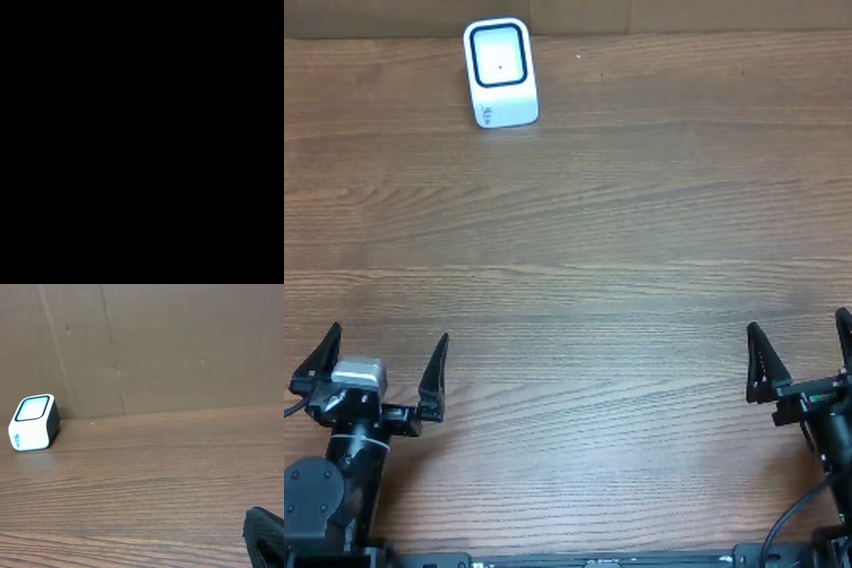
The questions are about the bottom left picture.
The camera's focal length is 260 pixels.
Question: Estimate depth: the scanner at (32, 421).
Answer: ~21.2 in

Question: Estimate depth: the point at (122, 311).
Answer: ~21.7 in

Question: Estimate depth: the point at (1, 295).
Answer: ~22.5 in

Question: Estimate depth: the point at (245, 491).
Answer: ~14.2 in

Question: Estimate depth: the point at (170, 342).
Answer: ~22.3 in

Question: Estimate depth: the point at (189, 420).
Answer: ~22.9 in

